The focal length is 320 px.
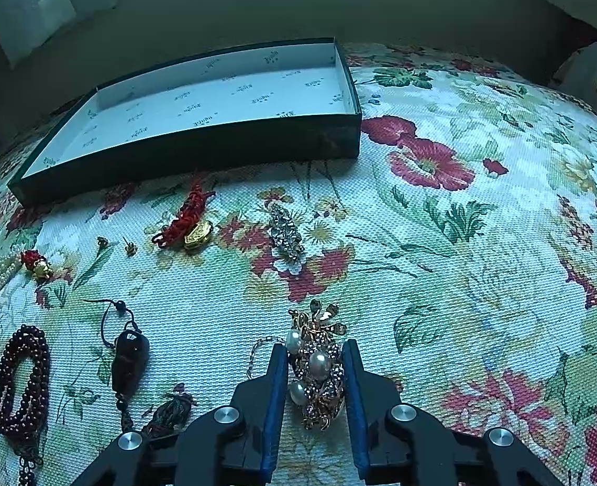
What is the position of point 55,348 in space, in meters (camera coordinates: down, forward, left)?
(0.058, 0.145, 0.149)

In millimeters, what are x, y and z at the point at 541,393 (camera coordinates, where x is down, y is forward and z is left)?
(68, 105, -113)

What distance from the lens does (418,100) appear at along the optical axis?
0.912 feet

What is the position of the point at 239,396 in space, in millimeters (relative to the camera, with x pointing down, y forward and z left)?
(45, 87, 18)

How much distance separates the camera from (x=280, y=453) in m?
0.107

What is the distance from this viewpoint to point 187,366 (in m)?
0.135

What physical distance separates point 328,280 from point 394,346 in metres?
0.046

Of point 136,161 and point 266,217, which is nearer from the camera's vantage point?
point 266,217

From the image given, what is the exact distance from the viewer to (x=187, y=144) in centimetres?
20.7

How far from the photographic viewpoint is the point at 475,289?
146 millimetres

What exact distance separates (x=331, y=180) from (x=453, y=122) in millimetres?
140

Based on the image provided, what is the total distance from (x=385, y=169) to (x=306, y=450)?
177 mm

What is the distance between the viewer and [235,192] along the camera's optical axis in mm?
208

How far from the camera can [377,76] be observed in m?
0.322

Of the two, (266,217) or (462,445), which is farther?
(266,217)

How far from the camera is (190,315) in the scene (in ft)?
0.501

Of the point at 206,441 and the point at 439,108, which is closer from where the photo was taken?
the point at 206,441

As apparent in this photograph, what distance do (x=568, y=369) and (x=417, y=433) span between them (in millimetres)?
116

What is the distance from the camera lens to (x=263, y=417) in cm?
7.8

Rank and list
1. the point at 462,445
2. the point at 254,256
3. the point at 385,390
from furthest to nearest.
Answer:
the point at 254,256
the point at 385,390
the point at 462,445

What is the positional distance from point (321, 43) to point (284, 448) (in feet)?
1.285

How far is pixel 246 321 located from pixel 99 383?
0.087 meters

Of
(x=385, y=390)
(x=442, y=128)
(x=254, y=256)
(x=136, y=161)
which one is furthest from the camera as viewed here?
(x=442, y=128)
